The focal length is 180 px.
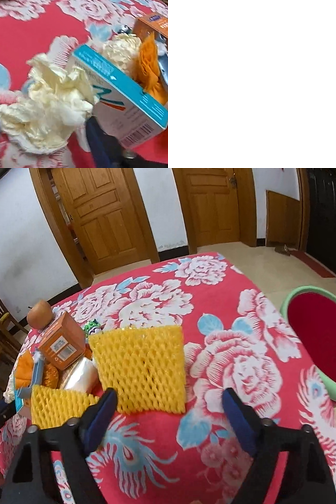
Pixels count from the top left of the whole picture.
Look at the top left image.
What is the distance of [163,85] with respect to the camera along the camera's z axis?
151mm

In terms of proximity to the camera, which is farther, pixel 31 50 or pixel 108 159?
pixel 31 50

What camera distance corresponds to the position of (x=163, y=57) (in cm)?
16.1

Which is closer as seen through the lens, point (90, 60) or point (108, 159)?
point (108, 159)

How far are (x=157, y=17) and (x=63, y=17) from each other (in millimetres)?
127

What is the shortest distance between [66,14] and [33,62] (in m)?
0.155

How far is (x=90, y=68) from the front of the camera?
125 millimetres

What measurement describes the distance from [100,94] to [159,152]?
9.8cm

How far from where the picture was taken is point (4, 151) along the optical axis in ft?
0.381

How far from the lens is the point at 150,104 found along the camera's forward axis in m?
0.126

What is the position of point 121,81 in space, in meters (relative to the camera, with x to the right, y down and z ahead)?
(0.027, -0.001, 0.128)

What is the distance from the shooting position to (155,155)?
6.37 inches

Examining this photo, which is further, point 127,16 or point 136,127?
point 127,16

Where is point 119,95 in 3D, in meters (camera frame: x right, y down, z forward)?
(0.025, 0.008, 0.124)

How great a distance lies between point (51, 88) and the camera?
0.370ft

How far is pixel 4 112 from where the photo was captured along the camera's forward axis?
0.364 feet

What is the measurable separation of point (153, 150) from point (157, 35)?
11.3cm

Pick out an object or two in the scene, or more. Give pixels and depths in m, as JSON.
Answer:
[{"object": "desk", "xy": [16, 31], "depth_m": 0.193}, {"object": "white-and-teal box", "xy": [122, 96], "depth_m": 0.123}]
